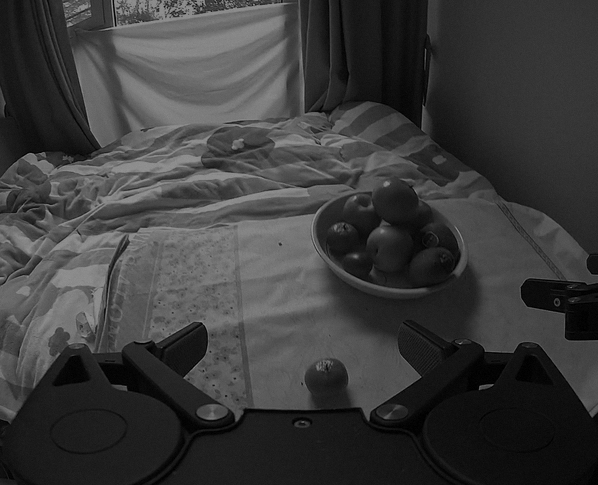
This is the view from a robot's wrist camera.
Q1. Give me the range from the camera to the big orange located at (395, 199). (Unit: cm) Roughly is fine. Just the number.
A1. 33

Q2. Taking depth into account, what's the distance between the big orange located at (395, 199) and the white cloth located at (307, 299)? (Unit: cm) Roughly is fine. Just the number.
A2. 15

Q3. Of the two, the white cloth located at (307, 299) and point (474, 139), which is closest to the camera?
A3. white cloth located at (307, 299)

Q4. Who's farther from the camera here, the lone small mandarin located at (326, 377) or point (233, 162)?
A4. point (233, 162)

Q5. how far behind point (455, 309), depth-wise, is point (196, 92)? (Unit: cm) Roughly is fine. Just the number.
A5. 103

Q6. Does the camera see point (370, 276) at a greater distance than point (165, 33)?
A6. Nope

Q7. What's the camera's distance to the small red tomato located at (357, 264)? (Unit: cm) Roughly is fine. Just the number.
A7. 33

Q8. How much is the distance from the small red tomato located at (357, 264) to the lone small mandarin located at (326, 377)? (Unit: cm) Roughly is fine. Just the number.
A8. 14

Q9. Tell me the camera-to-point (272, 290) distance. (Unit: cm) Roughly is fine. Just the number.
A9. 34

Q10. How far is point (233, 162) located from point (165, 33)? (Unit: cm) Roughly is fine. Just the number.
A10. 89

